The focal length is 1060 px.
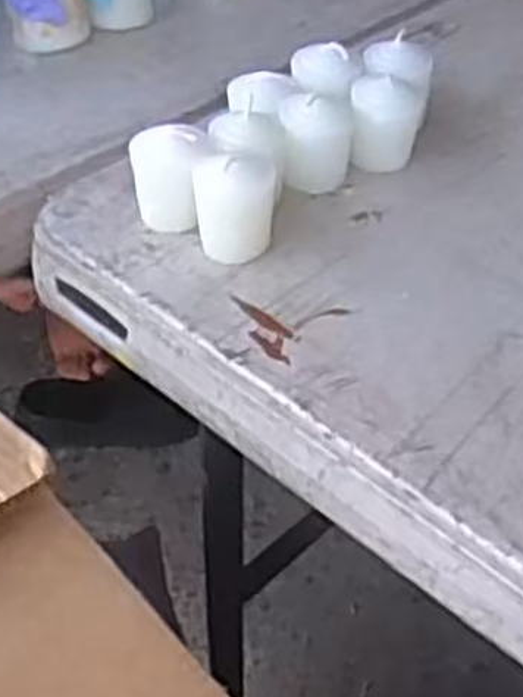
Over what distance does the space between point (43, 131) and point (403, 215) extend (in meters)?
0.213

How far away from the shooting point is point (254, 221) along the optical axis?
0.504 metres

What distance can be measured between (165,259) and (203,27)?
25.7 centimetres

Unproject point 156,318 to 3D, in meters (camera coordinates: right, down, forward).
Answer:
(-0.048, -0.014, 0.490)

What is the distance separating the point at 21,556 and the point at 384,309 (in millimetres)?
187

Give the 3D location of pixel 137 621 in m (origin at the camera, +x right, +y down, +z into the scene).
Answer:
(-0.047, 0.104, 0.423)

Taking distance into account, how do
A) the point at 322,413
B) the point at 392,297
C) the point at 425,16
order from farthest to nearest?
the point at 425,16, the point at 392,297, the point at 322,413

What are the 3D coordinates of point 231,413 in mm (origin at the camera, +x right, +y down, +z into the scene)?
(-13, 28, 470)

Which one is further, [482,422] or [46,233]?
[46,233]

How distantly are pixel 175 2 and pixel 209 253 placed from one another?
29.1cm

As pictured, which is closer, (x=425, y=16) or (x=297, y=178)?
(x=297, y=178)

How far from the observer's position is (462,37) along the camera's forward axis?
696 millimetres

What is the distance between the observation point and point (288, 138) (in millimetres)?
538

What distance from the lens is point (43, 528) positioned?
453 millimetres

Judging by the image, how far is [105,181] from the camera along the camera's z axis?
56.5 cm

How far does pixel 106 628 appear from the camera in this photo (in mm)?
419

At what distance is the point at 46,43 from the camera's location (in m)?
0.663

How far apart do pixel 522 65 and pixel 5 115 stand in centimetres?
32.2

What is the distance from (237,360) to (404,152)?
0.561ft

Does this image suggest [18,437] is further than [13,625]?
Yes

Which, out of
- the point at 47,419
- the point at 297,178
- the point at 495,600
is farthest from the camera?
the point at 47,419

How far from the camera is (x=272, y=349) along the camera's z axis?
46.6 centimetres

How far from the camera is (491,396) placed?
0.443 meters
